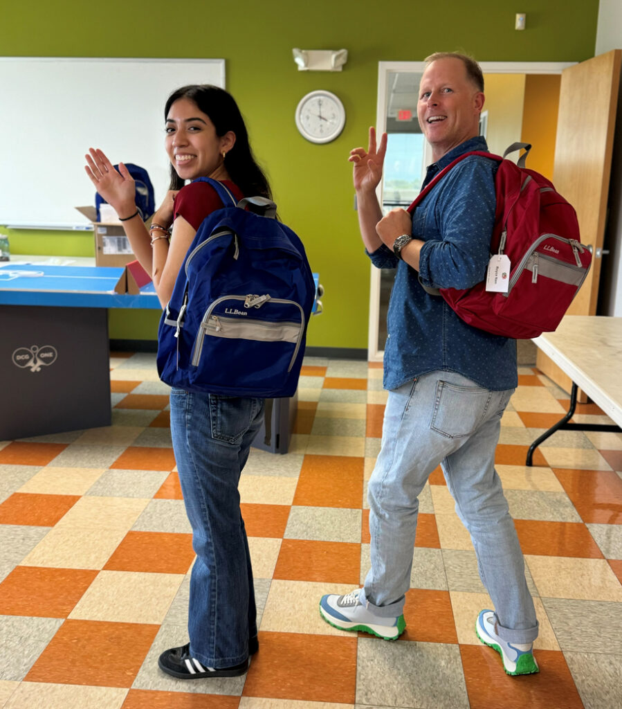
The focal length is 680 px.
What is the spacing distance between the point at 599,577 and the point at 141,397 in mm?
2878

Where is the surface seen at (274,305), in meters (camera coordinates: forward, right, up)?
(1.42, -0.08, 0.10)

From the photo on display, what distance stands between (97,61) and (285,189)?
66.3 inches

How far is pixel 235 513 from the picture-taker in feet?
5.29

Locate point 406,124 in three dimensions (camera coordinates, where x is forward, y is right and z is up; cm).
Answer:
(1009, 142, 342)

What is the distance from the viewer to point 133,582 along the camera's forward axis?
2.17 m

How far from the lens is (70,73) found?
511cm

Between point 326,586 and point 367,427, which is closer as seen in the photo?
point 326,586

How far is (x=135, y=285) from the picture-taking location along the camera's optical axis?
328 centimetres

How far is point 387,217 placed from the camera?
1.53 metres

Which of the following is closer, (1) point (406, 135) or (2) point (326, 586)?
(2) point (326, 586)

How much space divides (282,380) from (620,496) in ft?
6.77

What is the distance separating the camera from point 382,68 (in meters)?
4.97

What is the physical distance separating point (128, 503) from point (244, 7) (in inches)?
152

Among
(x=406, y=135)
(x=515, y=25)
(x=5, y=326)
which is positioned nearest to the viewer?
(x=5, y=326)

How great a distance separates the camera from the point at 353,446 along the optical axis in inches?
136

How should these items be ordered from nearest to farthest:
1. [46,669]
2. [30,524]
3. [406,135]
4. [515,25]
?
[46,669] → [30,524] → [515,25] → [406,135]

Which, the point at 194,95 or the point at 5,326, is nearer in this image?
the point at 194,95

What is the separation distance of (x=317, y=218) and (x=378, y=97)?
0.99 metres

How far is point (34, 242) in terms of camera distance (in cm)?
540

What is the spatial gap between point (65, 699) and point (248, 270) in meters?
1.14

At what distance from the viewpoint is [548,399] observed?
4355mm

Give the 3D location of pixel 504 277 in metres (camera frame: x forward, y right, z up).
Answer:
(1.37, 0.39, 0.16)
